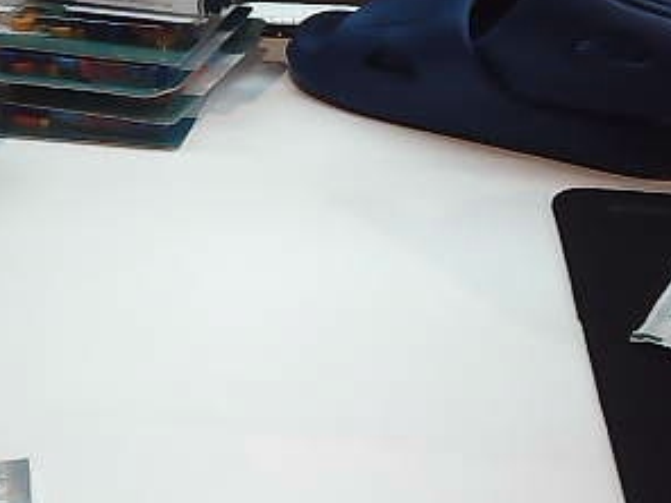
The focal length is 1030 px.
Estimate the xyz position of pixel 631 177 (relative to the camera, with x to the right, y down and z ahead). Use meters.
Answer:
(0.155, -0.039, 0.559)

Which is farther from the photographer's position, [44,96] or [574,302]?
[44,96]

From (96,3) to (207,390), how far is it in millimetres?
307

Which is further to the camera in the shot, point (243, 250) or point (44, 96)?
point (44, 96)

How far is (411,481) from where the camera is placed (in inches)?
13.38

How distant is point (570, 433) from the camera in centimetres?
36.7

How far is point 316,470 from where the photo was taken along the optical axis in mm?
343

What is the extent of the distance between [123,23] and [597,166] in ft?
0.911

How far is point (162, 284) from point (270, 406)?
0.097 meters

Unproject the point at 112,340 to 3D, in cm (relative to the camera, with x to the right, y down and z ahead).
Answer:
(-8.9, 3.6, 40.3)

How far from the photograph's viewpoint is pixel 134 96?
57.9 cm

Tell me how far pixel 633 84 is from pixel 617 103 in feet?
0.042

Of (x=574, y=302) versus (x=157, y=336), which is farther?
(x=574, y=302)

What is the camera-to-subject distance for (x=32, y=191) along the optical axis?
0.519 meters

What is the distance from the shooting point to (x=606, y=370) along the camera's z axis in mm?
397

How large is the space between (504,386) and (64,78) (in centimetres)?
32.7

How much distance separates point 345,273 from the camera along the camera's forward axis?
458 millimetres

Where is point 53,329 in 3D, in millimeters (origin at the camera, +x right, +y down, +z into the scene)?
(-114, 32, 408)

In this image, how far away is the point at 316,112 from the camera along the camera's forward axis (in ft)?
2.054

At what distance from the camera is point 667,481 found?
1.125 ft

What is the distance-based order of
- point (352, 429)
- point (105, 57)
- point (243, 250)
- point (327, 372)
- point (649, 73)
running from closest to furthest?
point (352, 429), point (327, 372), point (243, 250), point (649, 73), point (105, 57)

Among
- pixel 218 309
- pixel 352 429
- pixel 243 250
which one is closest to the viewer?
pixel 352 429

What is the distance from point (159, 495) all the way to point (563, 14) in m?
0.340
